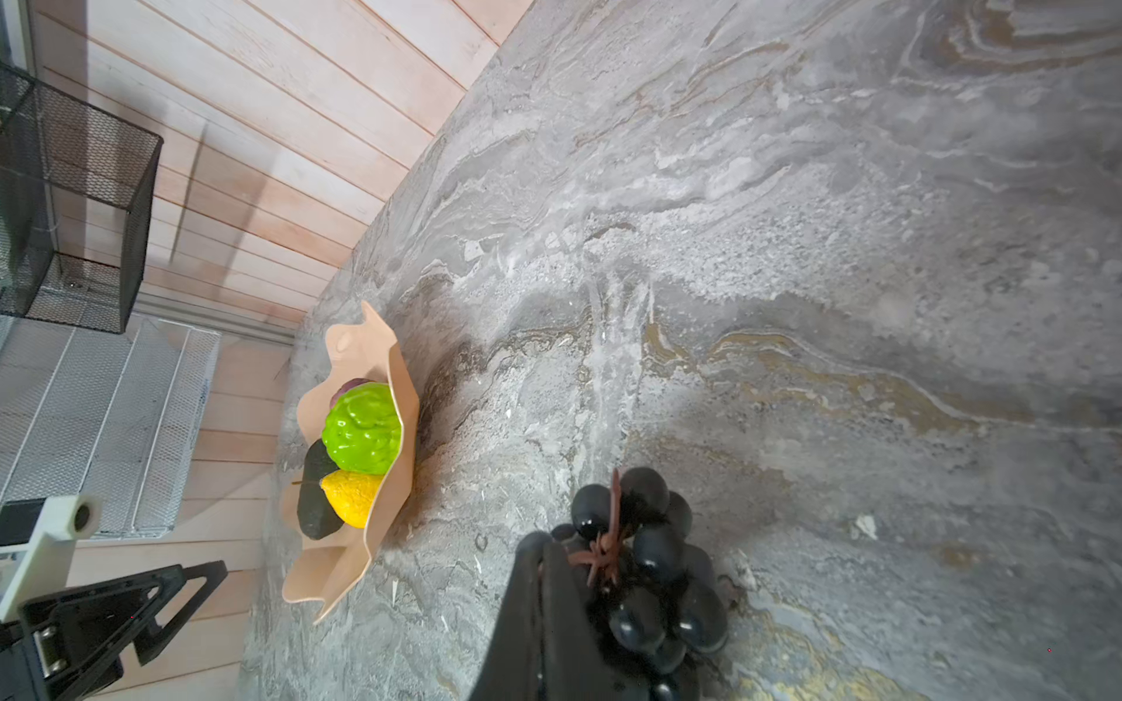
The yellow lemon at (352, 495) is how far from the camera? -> Close to 33.3 centimeters.
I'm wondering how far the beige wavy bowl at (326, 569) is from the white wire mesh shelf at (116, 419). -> 53.7 centimeters
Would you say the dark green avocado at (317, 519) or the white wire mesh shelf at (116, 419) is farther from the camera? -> It's the white wire mesh shelf.
